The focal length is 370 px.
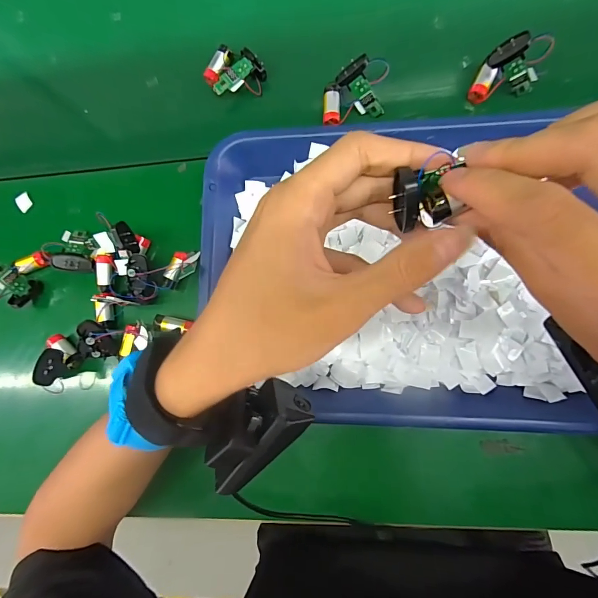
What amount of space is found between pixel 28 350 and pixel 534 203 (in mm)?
453

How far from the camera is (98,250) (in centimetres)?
35.4

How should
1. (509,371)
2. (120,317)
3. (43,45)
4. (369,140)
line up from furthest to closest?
1. (43,45)
2. (120,317)
3. (509,371)
4. (369,140)

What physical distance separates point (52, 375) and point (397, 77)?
43.1cm

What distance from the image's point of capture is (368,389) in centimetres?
31.1

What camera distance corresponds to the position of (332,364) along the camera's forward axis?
31.6 cm

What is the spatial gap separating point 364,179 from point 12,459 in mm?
420

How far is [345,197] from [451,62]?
0.284 m

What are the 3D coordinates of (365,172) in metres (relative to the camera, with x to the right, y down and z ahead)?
(0.030, -0.057, 0.165)

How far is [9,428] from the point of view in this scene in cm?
36.0

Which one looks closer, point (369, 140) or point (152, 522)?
point (369, 140)

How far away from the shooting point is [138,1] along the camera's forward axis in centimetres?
40.9

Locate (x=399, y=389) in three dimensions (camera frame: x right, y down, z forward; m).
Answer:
(0.083, 0.075, 0.303)

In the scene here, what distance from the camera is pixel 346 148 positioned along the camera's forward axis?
154 millimetres

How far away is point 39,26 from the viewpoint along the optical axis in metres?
0.408

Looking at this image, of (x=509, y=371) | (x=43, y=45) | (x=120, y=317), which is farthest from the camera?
(x=43, y=45)

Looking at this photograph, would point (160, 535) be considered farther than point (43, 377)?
Yes

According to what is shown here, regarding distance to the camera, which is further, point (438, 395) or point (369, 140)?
point (438, 395)

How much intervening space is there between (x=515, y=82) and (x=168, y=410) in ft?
1.257

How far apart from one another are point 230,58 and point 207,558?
1282mm

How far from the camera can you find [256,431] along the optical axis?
188 mm

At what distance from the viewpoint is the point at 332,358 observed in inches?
12.41

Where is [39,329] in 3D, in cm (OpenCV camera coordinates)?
(-27.2, 3.2, 38.4)
